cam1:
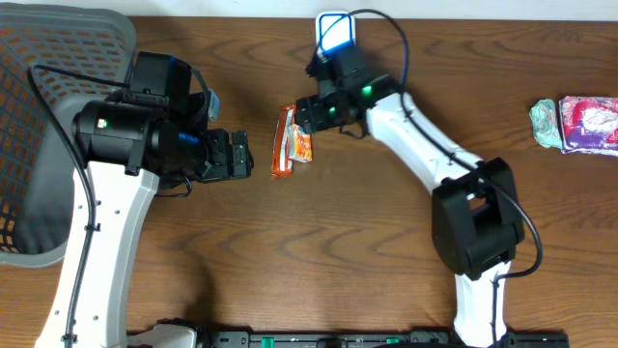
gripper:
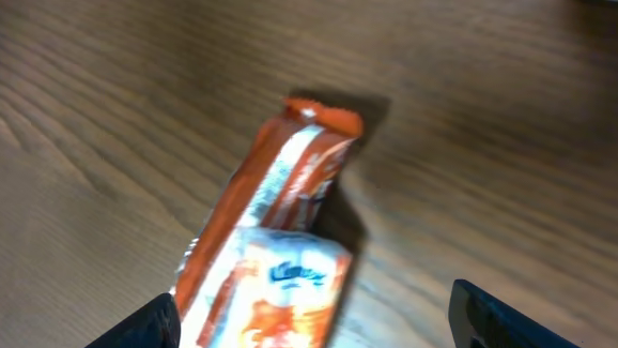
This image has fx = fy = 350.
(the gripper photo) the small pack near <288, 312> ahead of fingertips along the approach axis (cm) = 3.9
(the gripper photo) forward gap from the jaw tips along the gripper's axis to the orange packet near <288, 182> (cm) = 7.9
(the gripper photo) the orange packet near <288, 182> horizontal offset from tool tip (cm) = left by 0.8
